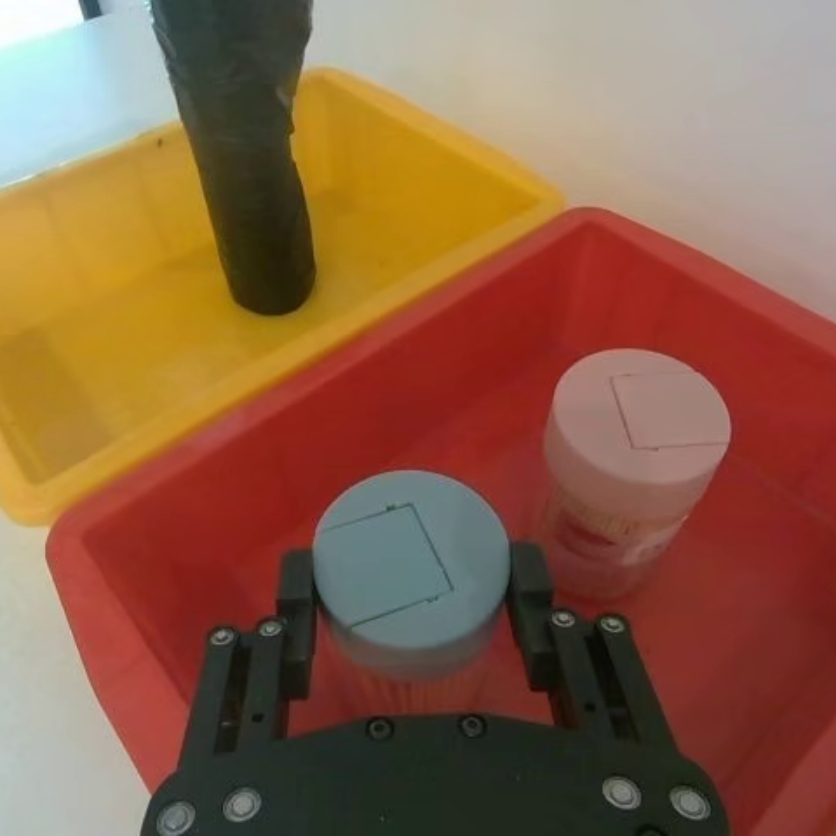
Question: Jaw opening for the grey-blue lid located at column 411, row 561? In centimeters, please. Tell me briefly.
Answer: Roughly 4.5 centimeters.

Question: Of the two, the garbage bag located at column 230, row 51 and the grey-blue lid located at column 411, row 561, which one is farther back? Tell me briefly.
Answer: Probably the garbage bag.

